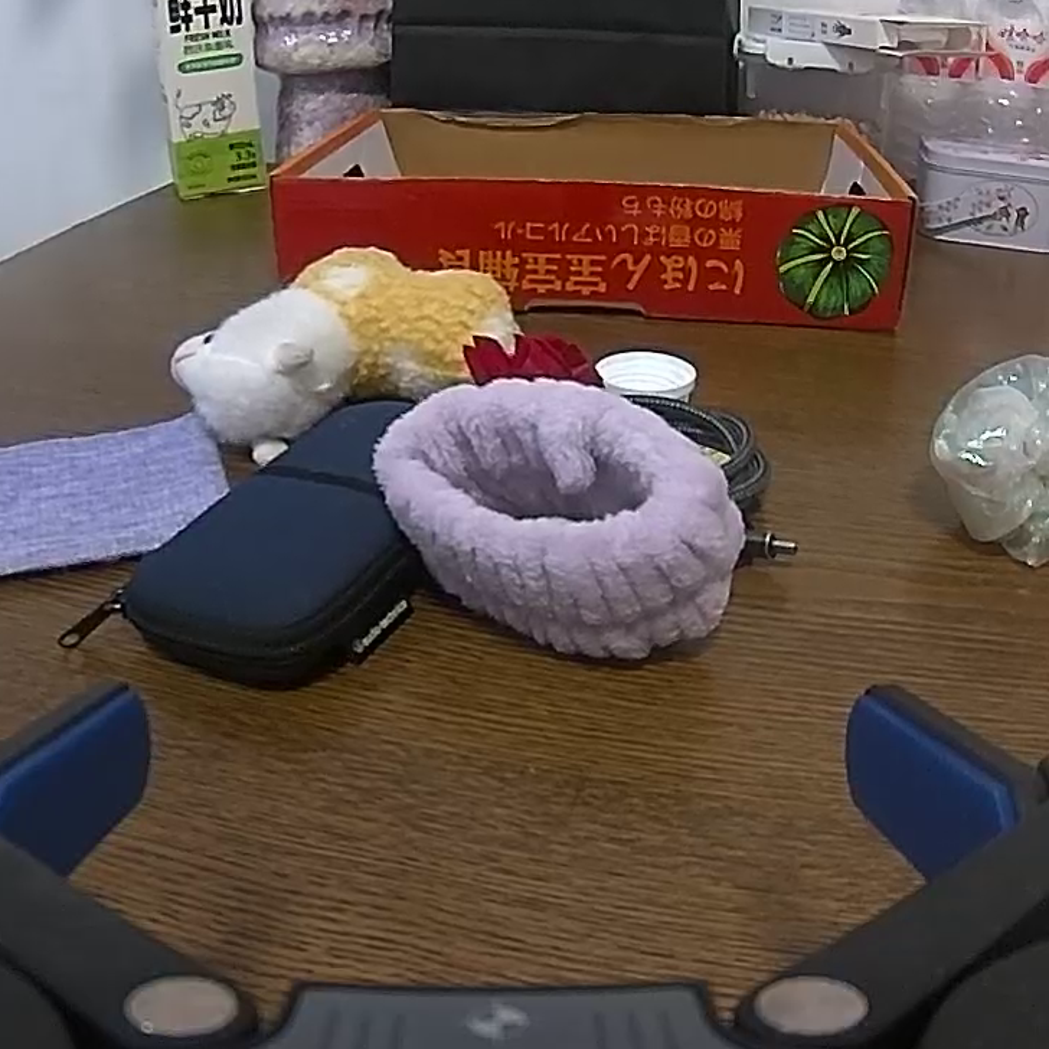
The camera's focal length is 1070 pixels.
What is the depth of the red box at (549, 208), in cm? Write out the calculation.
Physical span ≈ 32.1 cm
Edge pixels: (272, 193), (912, 228)
Apparent span = √((912 - 272)² + (228 - 193)²) = 641 px
Distance from the camera = focal length · physical span / apparent span = 1070 · 32.1 / 641 = 53.6 cm
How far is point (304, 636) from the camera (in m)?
0.27
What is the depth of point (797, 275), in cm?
51.1
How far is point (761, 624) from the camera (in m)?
0.30
